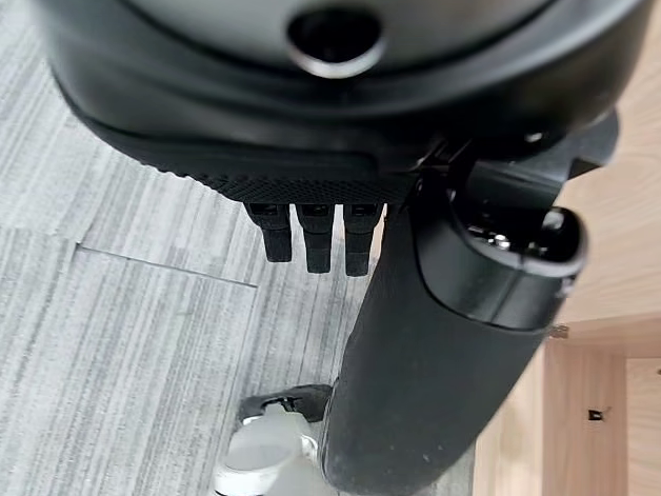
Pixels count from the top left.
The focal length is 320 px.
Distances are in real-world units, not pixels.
* **point-to-point distance the point at [281, 340]–the point at [95, 482]:** 334 mm
* **viewer distance to the point at [284, 346]:** 586 mm
* **camera depth of the point at [95, 482]:** 476 mm
* **the point at [101, 205] depth value:** 580 mm
* **the point at [281, 340] camera distance:** 588 mm
* **real distance the point at [291, 297] to the point at [43, 333]:** 384 mm
* **the point at [291, 297] z-depth:** 612 mm
